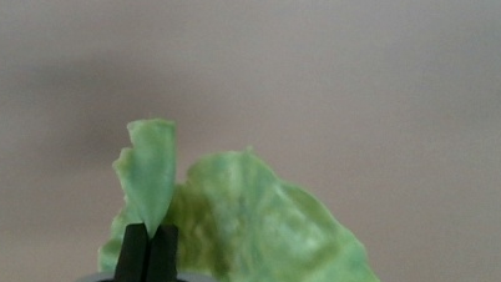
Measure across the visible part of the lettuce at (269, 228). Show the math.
True size ≈ 8.0 cm
Endpoints: (125, 193), (366, 253)
Apparent size = √((366 - 125)² + (253 - 193)²) = 248 px
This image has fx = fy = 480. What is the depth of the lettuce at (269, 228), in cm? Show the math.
Distance = focal length × true size / apparent size = 480 × 8.0 / 248 = 15.5 cm
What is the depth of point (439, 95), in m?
0.451
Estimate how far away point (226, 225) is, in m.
0.159
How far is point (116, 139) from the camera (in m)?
0.483
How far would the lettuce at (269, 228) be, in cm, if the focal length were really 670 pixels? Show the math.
Distance = focal length × true size / apparent size = 670 × 8.0 / 248 = 21.6 cm
